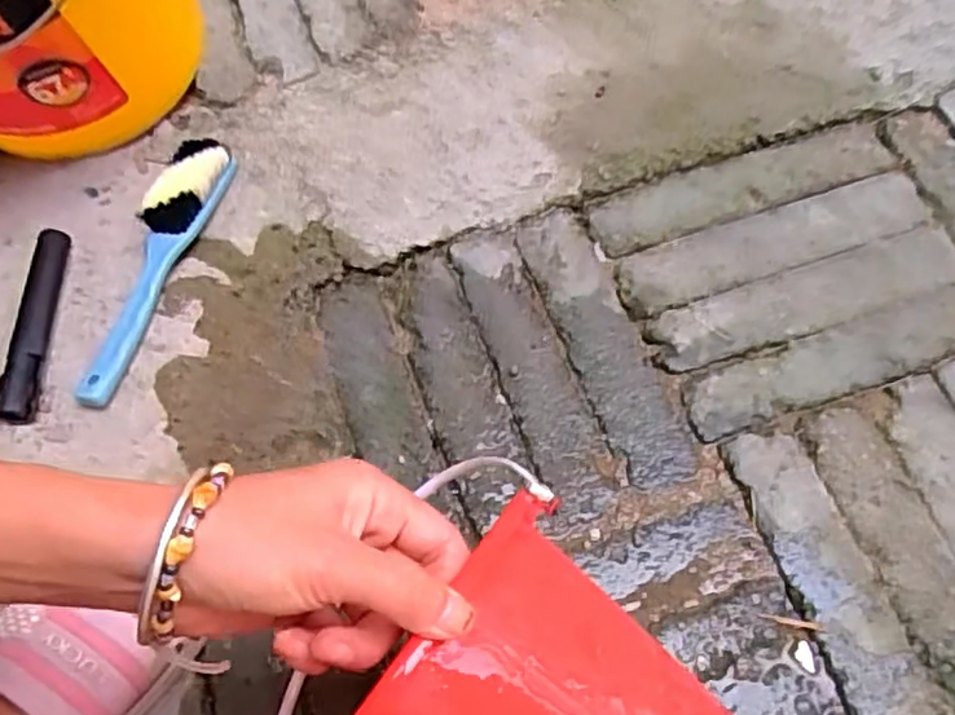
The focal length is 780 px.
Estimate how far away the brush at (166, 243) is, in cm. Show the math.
Opposite edges: (217, 142), (76, 400)
Actual span parallel to the image plane: about 21.6 cm
Span in pixels = sqrt((217 - 76)^2 + (400 - 142)^2) = 294 px
Depth = focal length * actual span / span in pixels = 780 * 21.6 / 294 = 57.3 cm
